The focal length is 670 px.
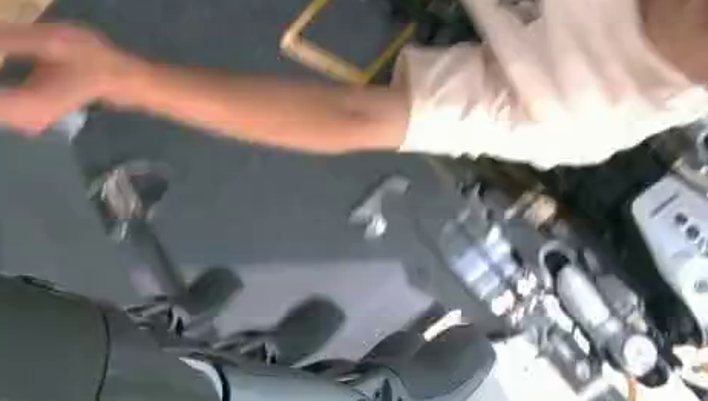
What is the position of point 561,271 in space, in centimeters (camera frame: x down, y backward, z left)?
(18.0, -173.0, -52.6)

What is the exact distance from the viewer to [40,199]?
155.1 cm

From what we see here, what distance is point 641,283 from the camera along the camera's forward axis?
5.605ft

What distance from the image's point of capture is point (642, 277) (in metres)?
1.71

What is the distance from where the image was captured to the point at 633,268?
172.4cm

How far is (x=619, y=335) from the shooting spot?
1.65m

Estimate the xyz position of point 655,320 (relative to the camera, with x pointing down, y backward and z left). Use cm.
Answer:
(29.6, -169.5, -74.2)

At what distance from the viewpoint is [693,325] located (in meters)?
1.63

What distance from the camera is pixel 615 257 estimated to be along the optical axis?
1.75 m

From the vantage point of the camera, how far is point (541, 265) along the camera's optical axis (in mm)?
1752

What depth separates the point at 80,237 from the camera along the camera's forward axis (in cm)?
156.3
